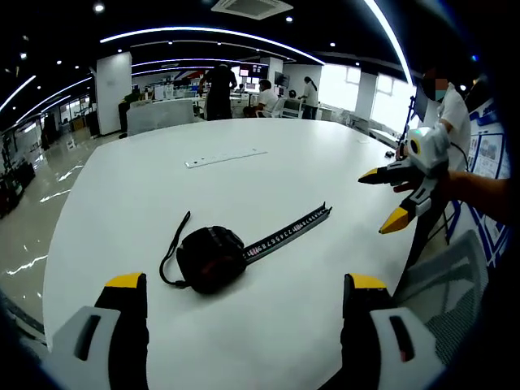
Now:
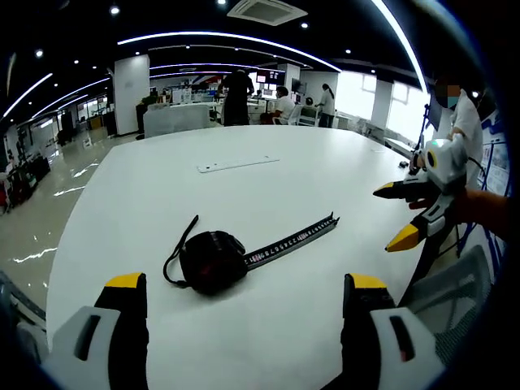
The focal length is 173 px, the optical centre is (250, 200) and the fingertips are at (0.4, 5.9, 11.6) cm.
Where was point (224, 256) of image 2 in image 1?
[225, 252]
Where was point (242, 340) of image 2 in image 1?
[242, 339]
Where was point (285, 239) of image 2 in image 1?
[281, 230]
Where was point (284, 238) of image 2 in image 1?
[280, 230]
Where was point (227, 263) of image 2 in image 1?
[228, 260]
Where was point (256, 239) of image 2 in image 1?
[252, 232]
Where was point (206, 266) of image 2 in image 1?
[207, 264]
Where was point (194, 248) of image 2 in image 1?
[192, 245]
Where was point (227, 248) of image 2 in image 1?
[227, 243]
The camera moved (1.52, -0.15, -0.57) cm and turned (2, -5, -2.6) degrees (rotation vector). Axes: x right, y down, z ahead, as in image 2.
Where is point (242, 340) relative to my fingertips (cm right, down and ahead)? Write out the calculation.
Match in image 1: (242, 339)
Lens distortion: too large to triangulate
Depth ≈ 17.1 cm
Right of the camera ≈ -1.0 cm
Down from the camera ≈ 18.2 cm
From the fingertips = (right, down, depth) - fingertips = (-1.0, 18.2, 17.1) - (0.4, 5.9, 11.6) = (-1.4, 12.3, 5.5) cm
Would closing now pinch that exact spot? no
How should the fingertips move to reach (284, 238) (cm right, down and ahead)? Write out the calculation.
Match in image 1: (280, 230)
Lens distortion: too large to triangulate
Depth ≈ 30.8 cm
Right of the camera ≈ 6.4 cm
Down from the camera ≈ 7.0 cm
From the fingertips = (right, down, depth) - fingertips = (6.4, 7.0, 30.8) - (0.4, 5.9, 11.6) = (6.0, 1.1, 19.2) cm
Would closing now pinch that exact spot? no
